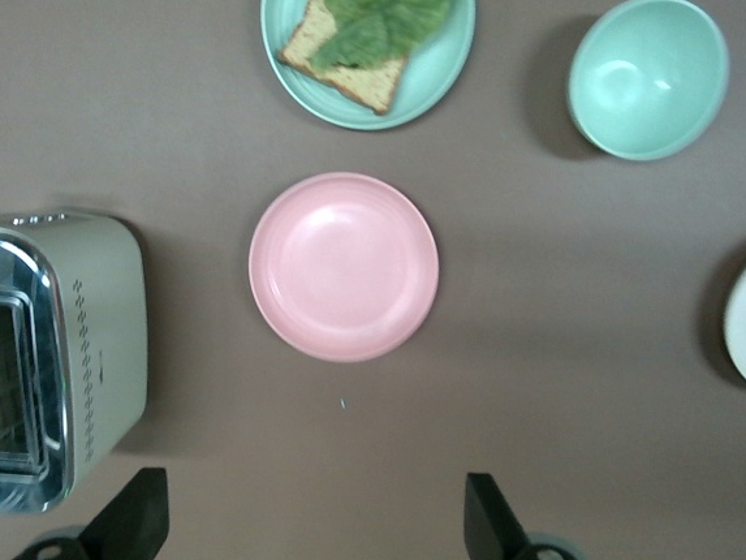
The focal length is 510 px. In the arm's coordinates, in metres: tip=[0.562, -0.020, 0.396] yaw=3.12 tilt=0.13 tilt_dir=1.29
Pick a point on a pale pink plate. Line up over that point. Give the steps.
Pale pink plate: at (345, 266)
Going straight down, the gripper lands at: (351, 289)
Error right in the image ≈ -0.007 m
Error up in the image ≈ 0.026 m
Image right, in the arm's axes = (cos(yaw), sin(yaw)) = (cos(3.12), sin(3.12)) = (-1.000, 0.022)
Image up, in the arm's axes = (-sin(yaw), cos(yaw)) = (-0.022, -1.000)
Move = error right × image right + error up × image up = -0.007 × (-1.000, 0.022) + 0.026 × (-0.022, -1.000) = (0.006, -0.026) m
New position = tip + move = (0.562, -0.020) + (0.006, -0.026) = (0.568, -0.046) m
Length of the move = √(0.006² + (-0.026)²) = 0.027 m
Lined up to begin with (within 0.02 m)? 0.027 ≥ 0.02, so no
